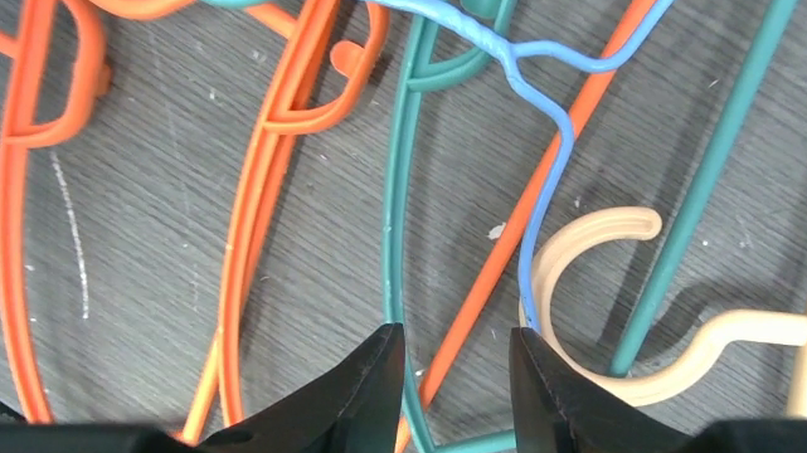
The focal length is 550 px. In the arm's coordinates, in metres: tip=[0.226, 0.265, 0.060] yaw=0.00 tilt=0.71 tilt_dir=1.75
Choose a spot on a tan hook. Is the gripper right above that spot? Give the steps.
Tan hook: at (650, 389)
Spot straight below the gripper: (475, 300)
Error right in the image ~ 0.061 m
Error up in the image ~ -0.029 m
Image right, in the arm's axes = (cos(yaw), sin(yaw)) = (cos(0.00), sin(0.00)) = (1.000, 0.000)
Image up, in the arm's axes = (-sin(yaw), cos(yaw)) = (0.000, 1.000)
Move = error right * image right + error up * image up = 0.061 * (1.000, 0.000) + (-0.029) * (0.000, 1.000) = (0.061, -0.029) m
Target = tip + move = (0.226, 0.265) + (0.061, -0.029) = (0.287, 0.236) m
Distance to move = sqrt(0.061**2 + (-0.029)**2) = 0.068 m
Lined up (within 0.02 m)? 0.068 >= 0.02, so no
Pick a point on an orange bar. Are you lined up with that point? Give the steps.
Orange bar: at (497, 263)
Spot straight below the gripper: (475, 300)
Error right in the image ~ 0.008 m
Error up in the image ~ 0.013 m
Image right, in the arm's axes = (cos(yaw), sin(yaw)) = (cos(0.00), sin(0.00)) = (1.000, 0.000)
Image up, in the arm's axes = (-sin(yaw), cos(yaw)) = (0.000, 1.000)
Move = error right * image right + error up * image up = 0.008 * (1.000, 0.000) + 0.013 * (0.000, 1.000) = (0.008, 0.013) m
Target = tip + move = (0.226, 0.265) + (0.008, 0.013) = (0.234, 0.278) m
Distance to move = sqrt(0.008**2 + 0.013**2) = 0.015 m
Lined up (within 0.02 m)? 0.015 < 0.02, so yes
